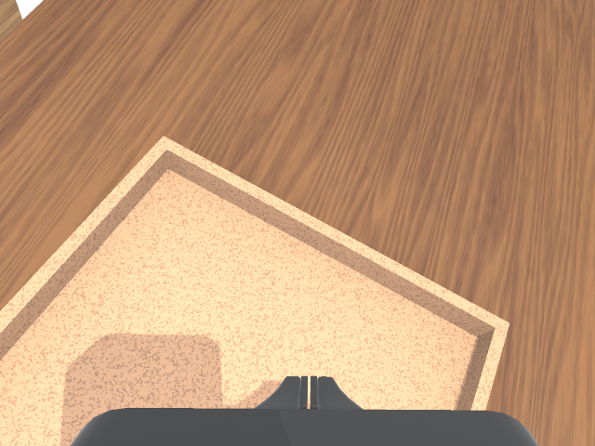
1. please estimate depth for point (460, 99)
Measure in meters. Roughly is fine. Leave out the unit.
0.27
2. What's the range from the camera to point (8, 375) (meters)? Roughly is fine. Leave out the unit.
0.17
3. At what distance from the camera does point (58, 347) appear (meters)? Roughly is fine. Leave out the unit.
0.17
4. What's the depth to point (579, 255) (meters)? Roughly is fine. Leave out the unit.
0.23
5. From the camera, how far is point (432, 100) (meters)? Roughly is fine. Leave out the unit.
0.27
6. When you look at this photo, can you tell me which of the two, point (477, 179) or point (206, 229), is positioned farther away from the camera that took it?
point (477, 179)
